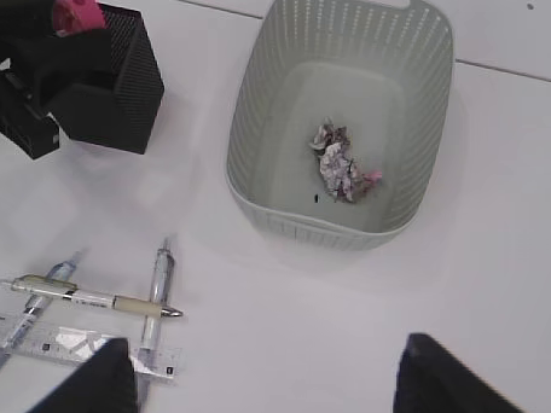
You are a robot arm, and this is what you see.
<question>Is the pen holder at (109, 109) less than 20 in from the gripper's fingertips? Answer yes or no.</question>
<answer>Yes</answer>
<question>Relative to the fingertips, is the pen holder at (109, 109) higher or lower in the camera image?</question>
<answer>Higher</answer>
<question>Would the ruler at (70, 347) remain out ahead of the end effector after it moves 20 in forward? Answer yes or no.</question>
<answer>No</answer>
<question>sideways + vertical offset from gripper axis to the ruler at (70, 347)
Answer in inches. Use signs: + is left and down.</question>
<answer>5.9, 8.4</answer>
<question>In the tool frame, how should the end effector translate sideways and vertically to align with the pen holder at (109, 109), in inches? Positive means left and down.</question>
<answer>4.4, 1.3</answer>
